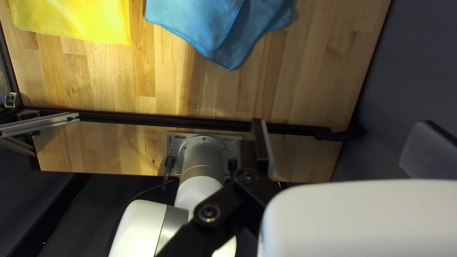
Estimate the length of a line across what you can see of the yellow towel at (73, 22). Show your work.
Actual span ≈ 21.2 cm
Opposite edges: (14, 22), (129, 22)
Span in the image = 129 - 14 = 115 px
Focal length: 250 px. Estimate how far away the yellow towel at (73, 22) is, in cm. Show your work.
Distance = focal length · actual span / span in the image = 250 · 21.2 / 115 = 46.1 cm
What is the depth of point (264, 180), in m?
0.100
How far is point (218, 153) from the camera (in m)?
0.595
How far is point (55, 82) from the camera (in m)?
0.539
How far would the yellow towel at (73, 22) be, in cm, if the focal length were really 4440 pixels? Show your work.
Distance = focal length · actual span / span in the image = 4440 · 21.2 / 115 = 818.5 cm
